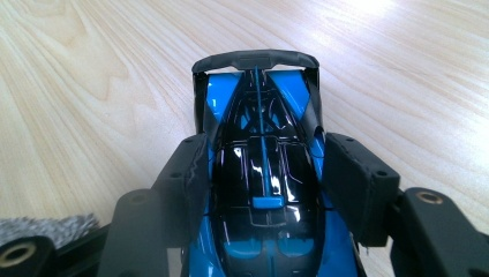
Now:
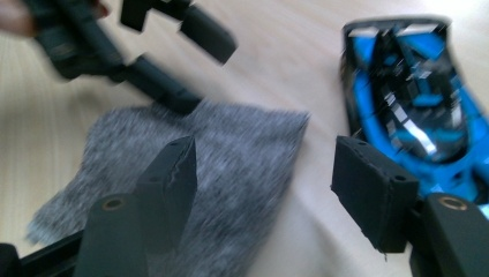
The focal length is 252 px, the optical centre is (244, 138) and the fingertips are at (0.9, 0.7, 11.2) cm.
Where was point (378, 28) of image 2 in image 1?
[239, 69]
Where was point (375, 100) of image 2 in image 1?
[212, 193]
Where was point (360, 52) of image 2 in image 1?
[211, 107]
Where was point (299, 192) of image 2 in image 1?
out of view
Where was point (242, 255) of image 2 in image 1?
out of view
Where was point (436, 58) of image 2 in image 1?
[301, 112]
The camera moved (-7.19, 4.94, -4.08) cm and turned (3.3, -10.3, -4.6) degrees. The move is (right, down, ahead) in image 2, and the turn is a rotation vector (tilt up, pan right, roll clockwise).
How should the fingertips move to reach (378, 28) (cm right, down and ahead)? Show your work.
In image 1: (239, 69)
Lens distortion: small
Without the rotation = (239, 69) rotated by (-3.3, 10.3, 4.6) degrees = (289, 85)
Parallax in x = 289 − 378 = -89 px
Pixels from centre = 289 − 244 = 45 px
Depth = (focal length × move right − pixels from centre × move ahead) / parallax = (252 × (-7.19) − 45 × (-4.08)) / (-89) = (-1811.88 − (-183.6)) / (-89) = -1628.28 / (-89) = 18.3 cm
Right of the camera ≈ 9.9 cm
Down from the camera ≈ -8.1 cm
Offset = (right, down, depth) − fingertips = (9.9, -8.1, 18.3) − (0.9, 0.7, 11.2) = (9.0, -8.8, 7.1) cm
Between the fingers? no
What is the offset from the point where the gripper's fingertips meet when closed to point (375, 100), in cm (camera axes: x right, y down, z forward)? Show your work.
In image 1: (212, 193)
Lens distortion: small
Without the rotation = (212, 193) rotated by (-3.3, 10.3, 4.6) degrees = (252, 207)
Parallax in x = 252 − 375 = -123 px
Pixels from centre = 252 − 244 = 8 px
Depth = (focal length × move right − pixels from centre × move ahead) / parallax = (252 × (-7.19) − 8 × (-4.08)) / (-123) = (-1811.88 − (-32.64)) / (-123) = -1779.24 / (-123) = 14.5 cm
Right of the camera = (x − centre x) × depth / focal length = (375 − 244) × 14.5 / 252 = 7.5 cm
Down from the camera = (y − centre y) × depth / focal length = (100 − 138) × 14.5 / 252 = -2.2 cm
Offset = (right, down, depth) − fingertips = (7.5, -2.2, 14.5) − (0.9, 0.7, 11.2) = (6.6, -2.9, 3.3) cm
Between the fingers? no
